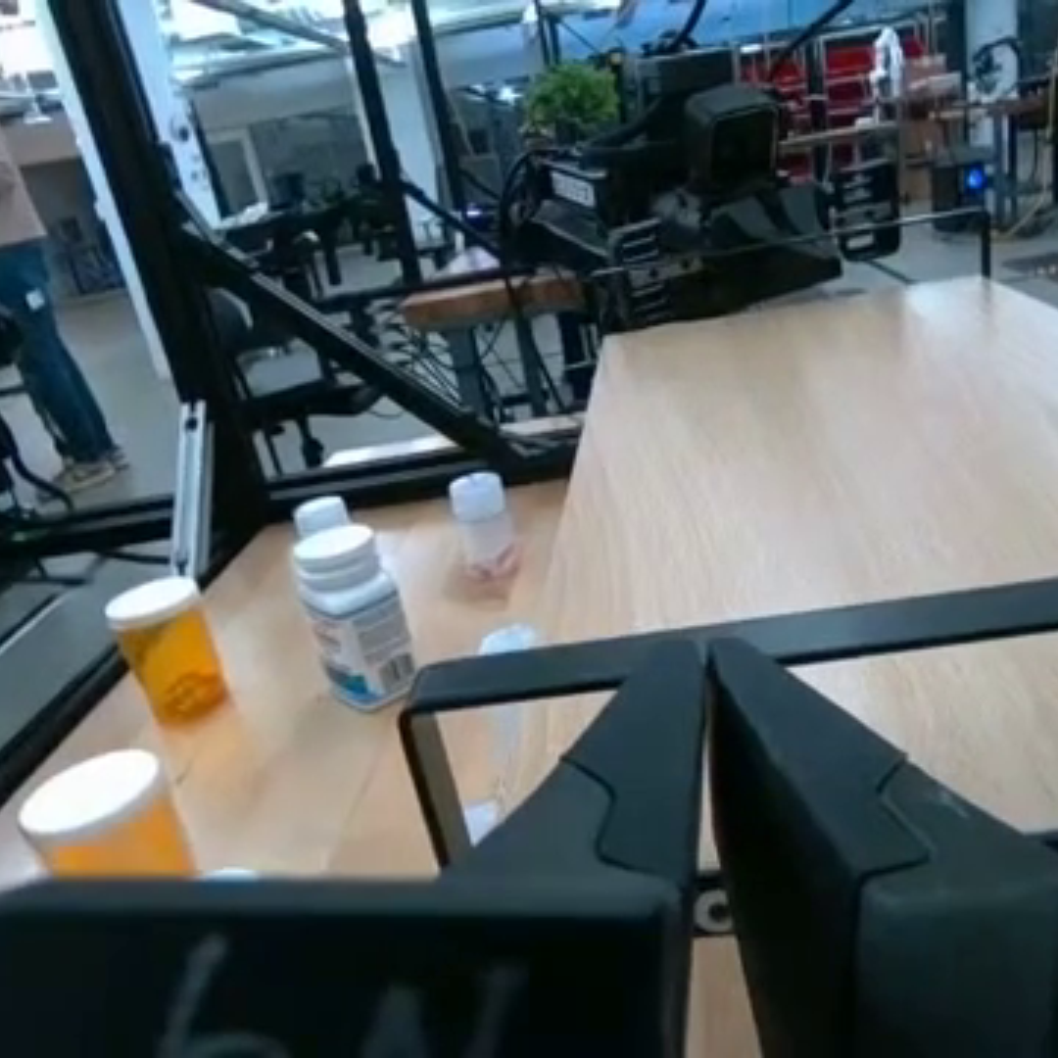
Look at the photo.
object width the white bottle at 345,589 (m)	0.043
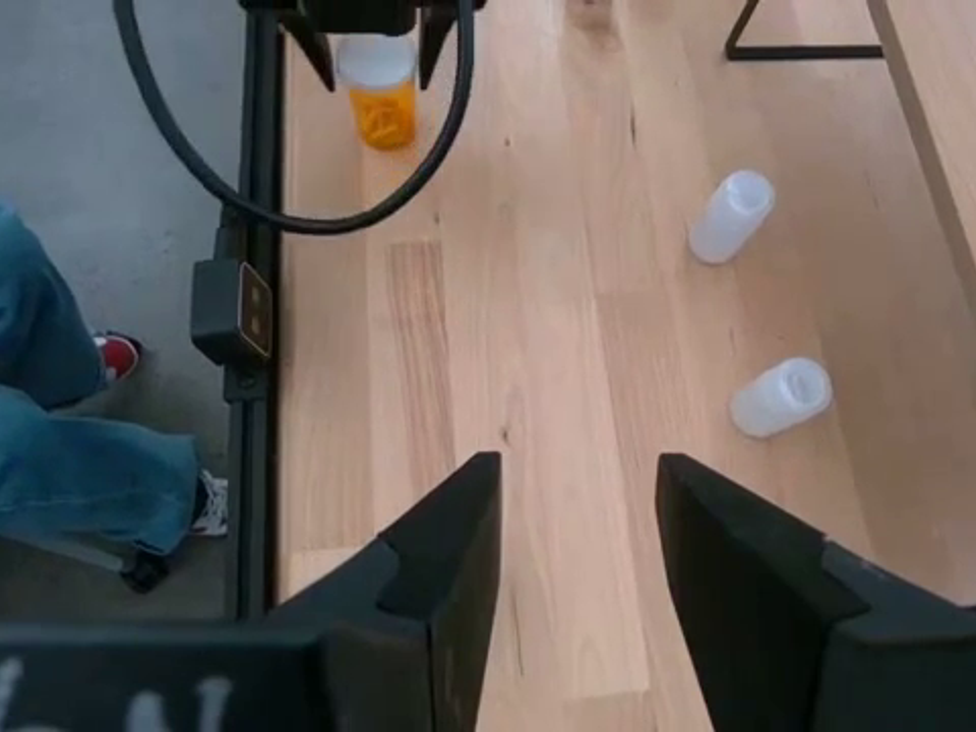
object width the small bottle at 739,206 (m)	0.031
